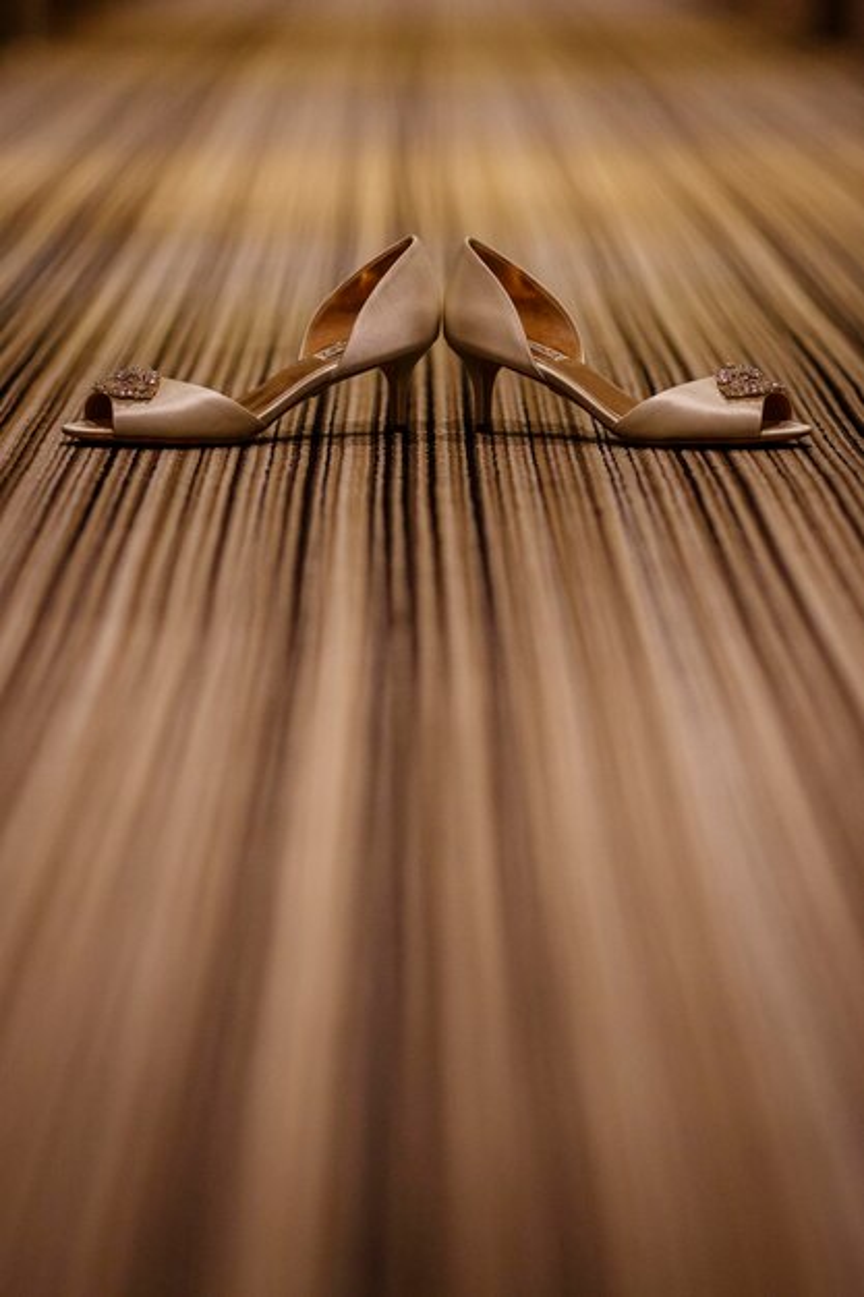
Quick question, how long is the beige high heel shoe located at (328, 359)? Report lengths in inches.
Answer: 9.4 inches
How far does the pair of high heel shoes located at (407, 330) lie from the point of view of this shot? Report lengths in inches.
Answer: 57.7 inches
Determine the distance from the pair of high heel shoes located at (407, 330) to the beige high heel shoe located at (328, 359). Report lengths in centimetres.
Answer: 7.1 centimetres
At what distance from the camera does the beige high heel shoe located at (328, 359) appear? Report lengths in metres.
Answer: 1.513 metres
